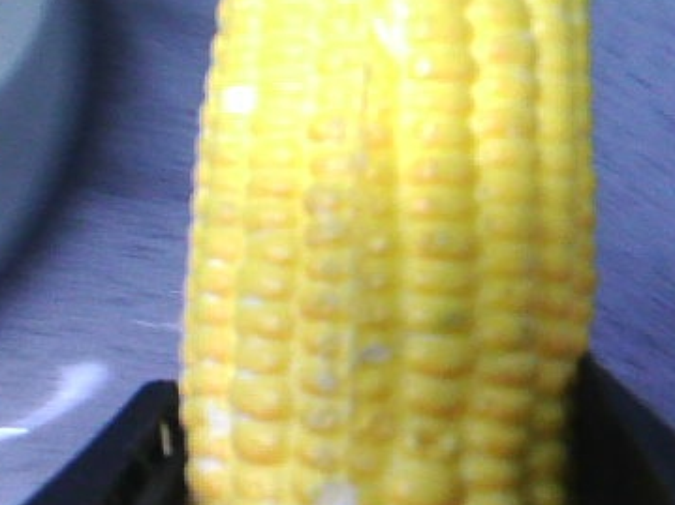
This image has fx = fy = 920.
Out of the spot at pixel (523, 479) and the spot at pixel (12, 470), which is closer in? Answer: the spot at pixel (523, 479)
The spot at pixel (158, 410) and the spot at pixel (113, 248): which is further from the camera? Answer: the spot at pixel (113, 248)
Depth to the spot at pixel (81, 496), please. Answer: 84 mm
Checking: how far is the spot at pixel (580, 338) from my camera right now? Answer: 107 mm
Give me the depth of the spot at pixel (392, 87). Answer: 96 mm
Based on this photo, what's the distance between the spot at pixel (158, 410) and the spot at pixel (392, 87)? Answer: 43 mm
